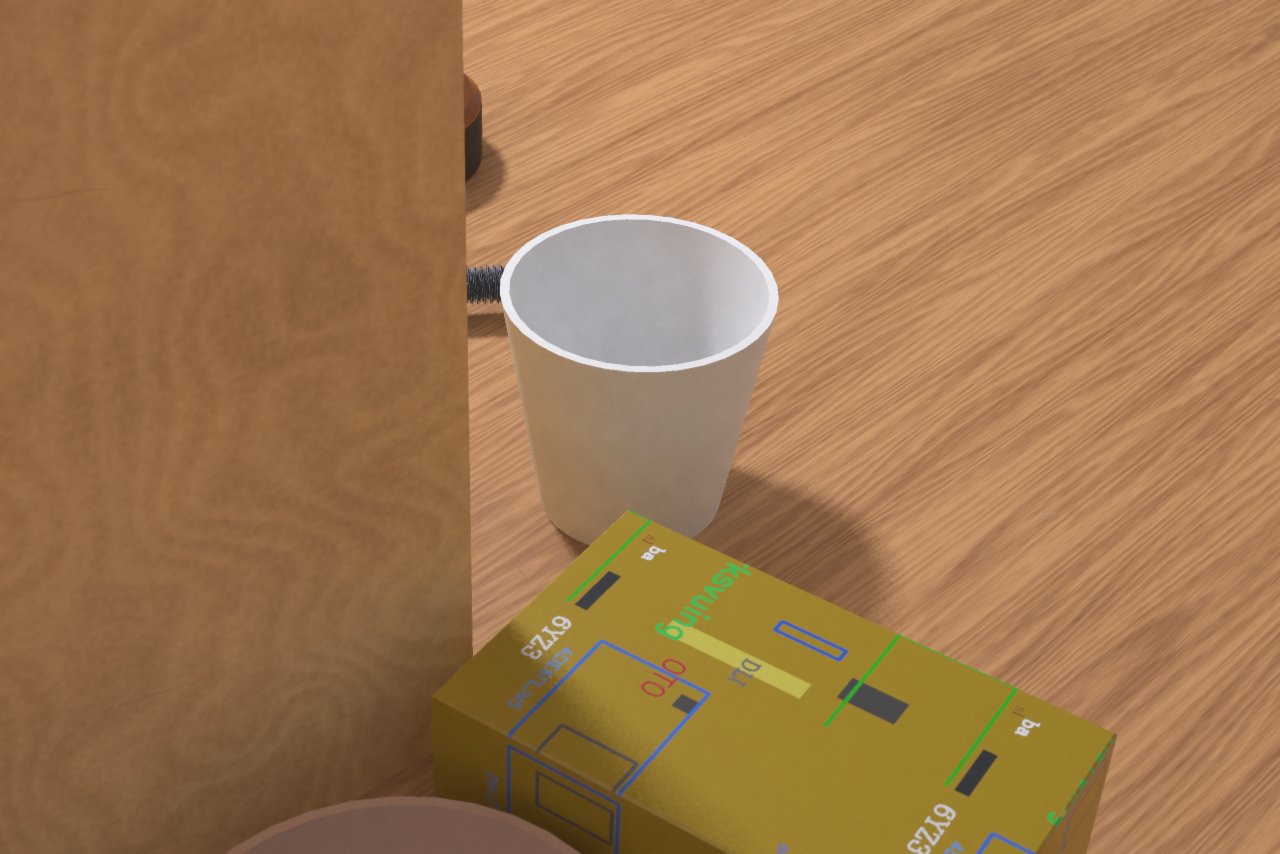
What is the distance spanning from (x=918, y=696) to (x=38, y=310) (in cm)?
25.9

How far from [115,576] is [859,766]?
0.198 meters

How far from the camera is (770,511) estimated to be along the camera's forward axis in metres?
0.711

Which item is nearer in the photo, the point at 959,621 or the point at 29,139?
the point at 29,139

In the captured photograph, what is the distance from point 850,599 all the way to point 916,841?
0.164 metres

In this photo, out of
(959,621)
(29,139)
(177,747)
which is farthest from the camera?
(959,621)

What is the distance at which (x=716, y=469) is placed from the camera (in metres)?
0.679

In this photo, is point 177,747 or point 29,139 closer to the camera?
point 29,139

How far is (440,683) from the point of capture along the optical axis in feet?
1.970

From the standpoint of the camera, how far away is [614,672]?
1.849 feet

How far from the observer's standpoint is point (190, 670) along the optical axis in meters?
0.527

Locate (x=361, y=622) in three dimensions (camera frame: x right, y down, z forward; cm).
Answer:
(-7.7, 5.4, 56.2)

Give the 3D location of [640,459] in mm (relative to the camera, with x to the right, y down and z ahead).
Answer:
(0, 10, 656)

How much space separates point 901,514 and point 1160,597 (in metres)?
0.092

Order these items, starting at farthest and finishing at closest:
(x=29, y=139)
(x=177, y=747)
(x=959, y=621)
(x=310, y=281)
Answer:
(x=959, y=621)
(x=177, y=747)
(x=310, y=281)
(x=29, y=139)

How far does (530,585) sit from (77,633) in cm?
20.8

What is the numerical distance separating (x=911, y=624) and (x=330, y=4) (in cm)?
31.3

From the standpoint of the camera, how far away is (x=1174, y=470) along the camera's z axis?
0.737 metres

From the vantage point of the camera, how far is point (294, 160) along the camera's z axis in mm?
464

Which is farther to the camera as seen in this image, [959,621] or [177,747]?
[959,621]

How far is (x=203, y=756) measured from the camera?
547 mm

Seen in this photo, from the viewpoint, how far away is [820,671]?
0.567 meters

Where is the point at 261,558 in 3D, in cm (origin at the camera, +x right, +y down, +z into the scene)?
(-9.7, 3.4, 52.3)
